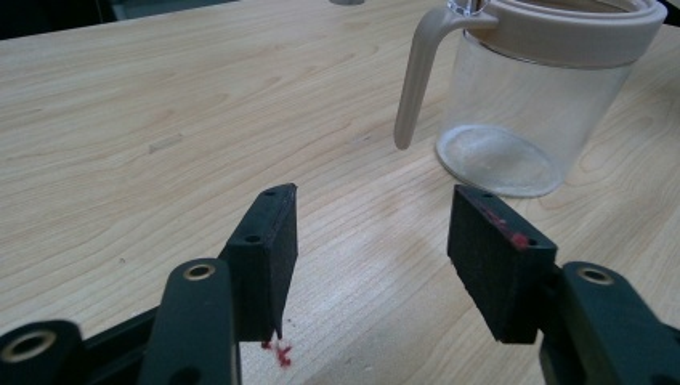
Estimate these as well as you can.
- Which of the two, point [72, 61] or the jar @ [530, 105], is further from the camera?
- Point [72, 61]
- For the log: distance between point [241, 217] and point [218, 196]? No need to be exact. Spell it out.
- Twenty-two millimetres
- For my depth test, please say which of point [352, 28] and point [305, 178] is the farther object.
- Point [352, 28]
- Can you tell how far point [473, 236] is from the camera? No need to be exact. Spell it out.
- Ninety millimetres
